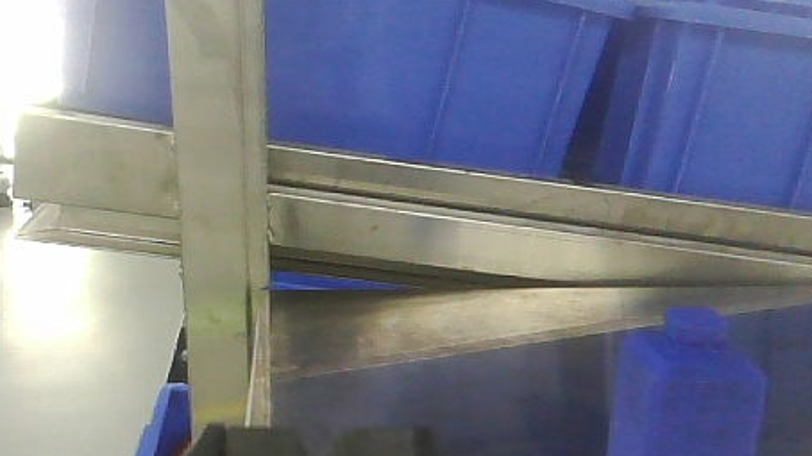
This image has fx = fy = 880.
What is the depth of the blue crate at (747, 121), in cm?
68.1
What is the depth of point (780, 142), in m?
0.715
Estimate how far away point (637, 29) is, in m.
0.730
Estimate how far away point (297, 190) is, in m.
0.654
